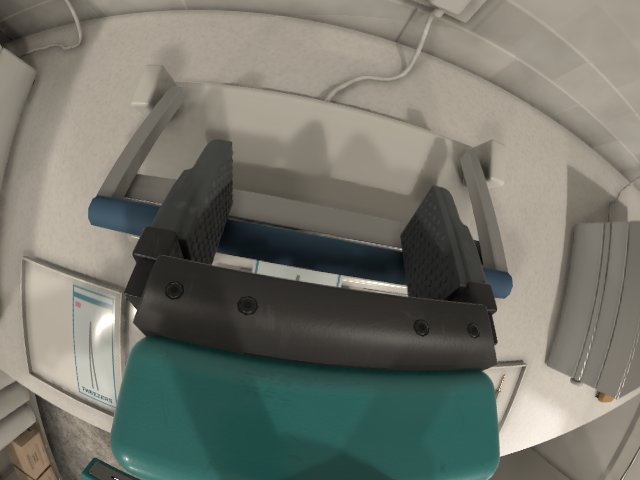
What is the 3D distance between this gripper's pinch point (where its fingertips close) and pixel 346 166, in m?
0.118

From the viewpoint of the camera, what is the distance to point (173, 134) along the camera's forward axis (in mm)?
219

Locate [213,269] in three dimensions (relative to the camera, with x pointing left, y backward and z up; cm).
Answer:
(2.6, -6.6, -0.7)

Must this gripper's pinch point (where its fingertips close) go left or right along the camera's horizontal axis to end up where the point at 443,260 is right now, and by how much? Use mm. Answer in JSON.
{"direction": "right", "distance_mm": 44}

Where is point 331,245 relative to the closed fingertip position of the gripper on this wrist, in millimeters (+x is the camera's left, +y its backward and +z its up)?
(-2, -7, -24)

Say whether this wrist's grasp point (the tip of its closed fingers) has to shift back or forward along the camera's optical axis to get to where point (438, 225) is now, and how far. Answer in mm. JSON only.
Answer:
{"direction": "back", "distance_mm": 19}

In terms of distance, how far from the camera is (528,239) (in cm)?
34.3

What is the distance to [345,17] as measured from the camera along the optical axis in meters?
0.286

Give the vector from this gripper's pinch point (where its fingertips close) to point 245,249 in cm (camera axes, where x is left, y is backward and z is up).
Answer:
(3.8, -0.1, -2.6)

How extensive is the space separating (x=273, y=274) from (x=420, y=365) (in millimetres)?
179

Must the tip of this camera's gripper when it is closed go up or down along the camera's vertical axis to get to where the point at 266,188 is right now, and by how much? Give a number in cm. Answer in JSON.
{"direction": "up", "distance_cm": 2.1}

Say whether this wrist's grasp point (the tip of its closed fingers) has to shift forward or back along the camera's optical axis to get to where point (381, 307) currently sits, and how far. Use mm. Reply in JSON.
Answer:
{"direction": "back", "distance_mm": 60}

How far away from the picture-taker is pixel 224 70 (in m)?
0.290

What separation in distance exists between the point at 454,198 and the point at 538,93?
11.15 inches

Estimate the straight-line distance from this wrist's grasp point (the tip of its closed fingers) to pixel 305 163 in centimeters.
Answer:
11.4

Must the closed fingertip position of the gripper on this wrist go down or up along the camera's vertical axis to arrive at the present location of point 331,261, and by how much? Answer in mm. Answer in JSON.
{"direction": "down", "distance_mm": 32}

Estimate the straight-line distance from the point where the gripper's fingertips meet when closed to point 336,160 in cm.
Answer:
11.7

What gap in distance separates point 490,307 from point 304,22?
38.5cm

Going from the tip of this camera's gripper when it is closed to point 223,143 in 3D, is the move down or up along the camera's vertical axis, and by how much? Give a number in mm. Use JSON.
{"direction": "up", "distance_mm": 17}

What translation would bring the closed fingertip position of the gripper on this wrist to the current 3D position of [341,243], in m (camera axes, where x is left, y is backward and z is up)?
(-0.007, -0.010, -0.023)
